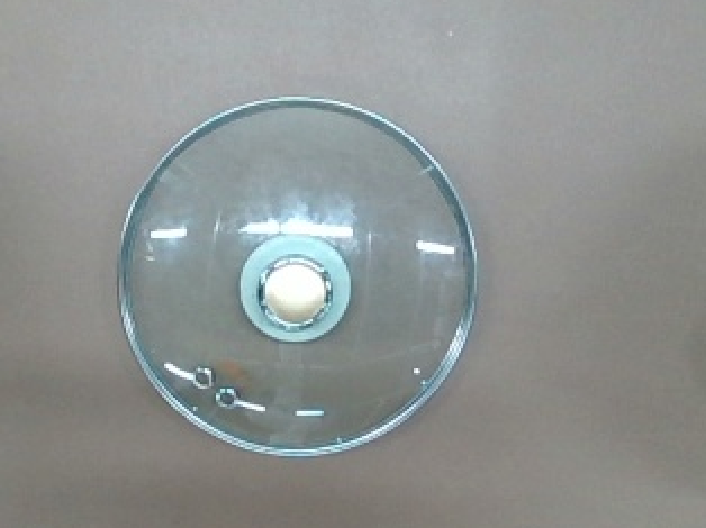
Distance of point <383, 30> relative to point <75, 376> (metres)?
0.309 meters

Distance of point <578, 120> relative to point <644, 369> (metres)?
0.173 meters

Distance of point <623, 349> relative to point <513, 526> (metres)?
0.143 meters

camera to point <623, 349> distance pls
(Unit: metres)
0.605 meters

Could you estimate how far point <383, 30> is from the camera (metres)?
0.577 meters

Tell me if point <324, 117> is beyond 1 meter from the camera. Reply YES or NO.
NO

